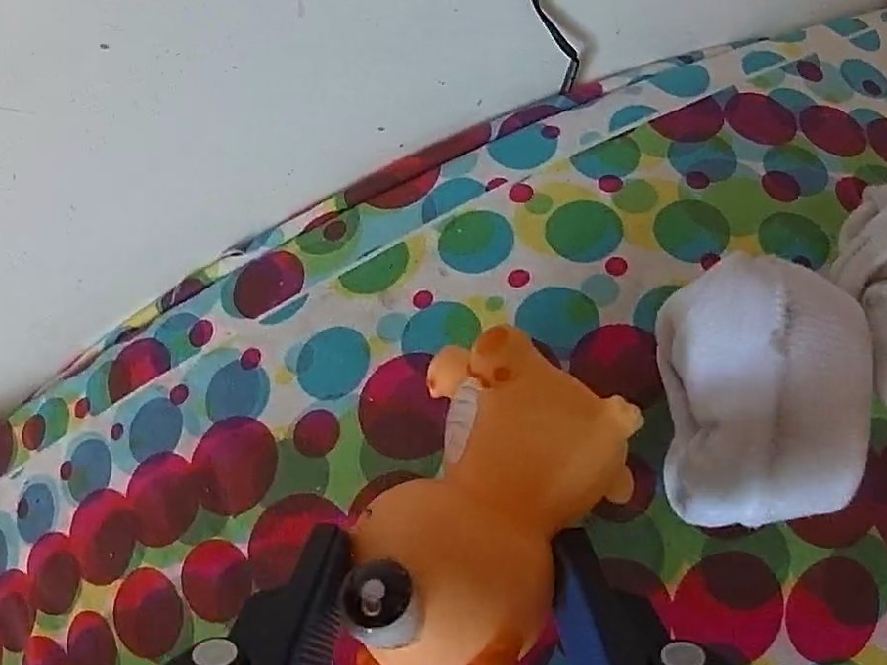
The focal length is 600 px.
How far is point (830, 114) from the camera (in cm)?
17.6
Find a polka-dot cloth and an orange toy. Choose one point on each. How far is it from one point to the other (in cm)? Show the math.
Polka-dot cloth: pixel (259, 403), depth ≈ 18.2 cm
Orange toy: pixel (449, 593), depth ≈ 10.0 cm
Difference across the image ≈ 6.6 cm
Depth difference = 18.2 - 10.0 = 8.2 cm
Straight-line distance = √(difference across the image² + depth difference²) = √(6.6² + 8.2²) = 10.5 cm
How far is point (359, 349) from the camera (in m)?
0.181
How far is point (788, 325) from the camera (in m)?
0.107
